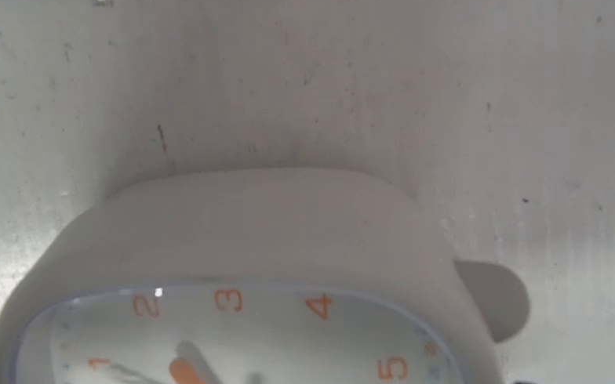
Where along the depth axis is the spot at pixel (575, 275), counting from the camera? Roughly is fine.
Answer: 147 millimeters
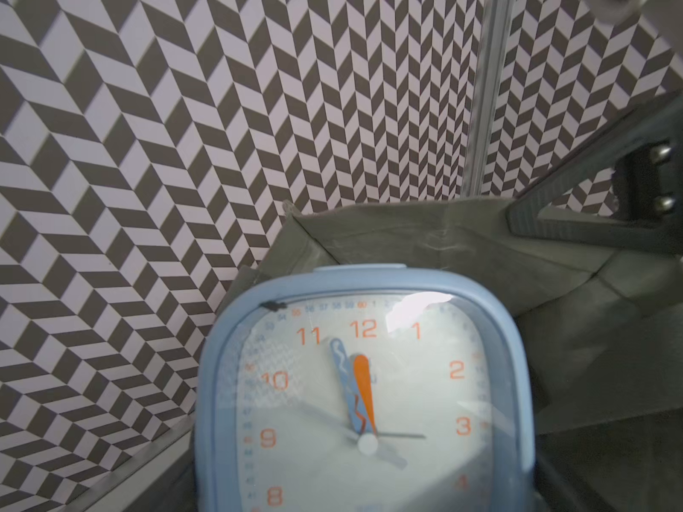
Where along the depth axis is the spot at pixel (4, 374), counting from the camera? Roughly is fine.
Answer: 277 millimeters
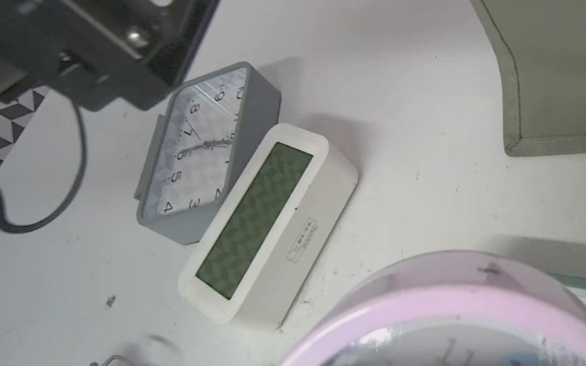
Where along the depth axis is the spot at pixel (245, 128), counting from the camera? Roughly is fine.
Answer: 427 millimeters
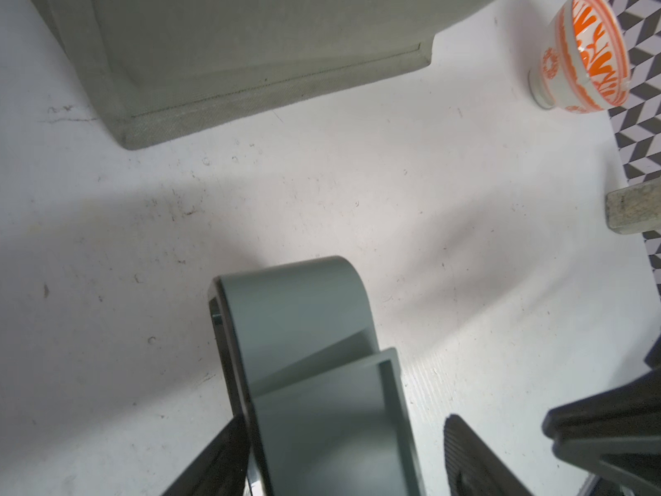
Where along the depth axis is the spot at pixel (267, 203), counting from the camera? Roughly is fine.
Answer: 183 millimeters
